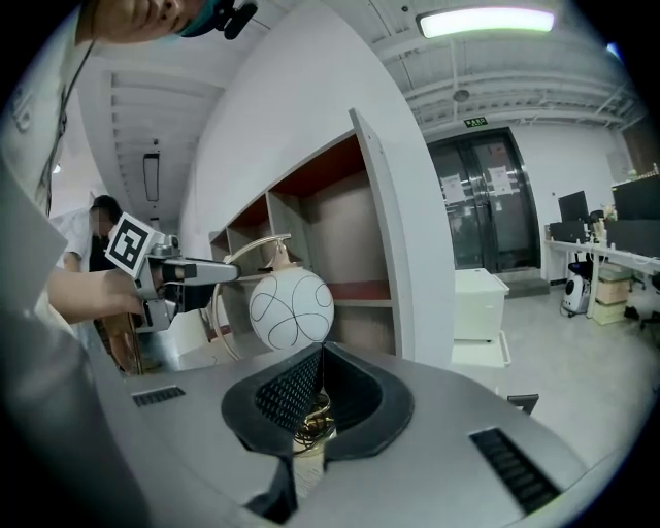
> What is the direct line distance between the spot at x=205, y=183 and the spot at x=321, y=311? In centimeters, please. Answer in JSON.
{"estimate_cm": 165.0}
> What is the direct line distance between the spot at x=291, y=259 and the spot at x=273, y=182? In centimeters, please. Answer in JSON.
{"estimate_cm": 22.5}
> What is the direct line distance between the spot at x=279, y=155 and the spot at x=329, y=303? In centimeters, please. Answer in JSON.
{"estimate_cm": 57.5}
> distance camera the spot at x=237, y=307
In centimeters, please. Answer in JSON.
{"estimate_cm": 80.4}
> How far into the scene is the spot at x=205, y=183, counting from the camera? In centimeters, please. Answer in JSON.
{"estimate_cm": 111.3}
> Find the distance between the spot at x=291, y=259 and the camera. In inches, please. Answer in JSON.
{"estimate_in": 9.5}
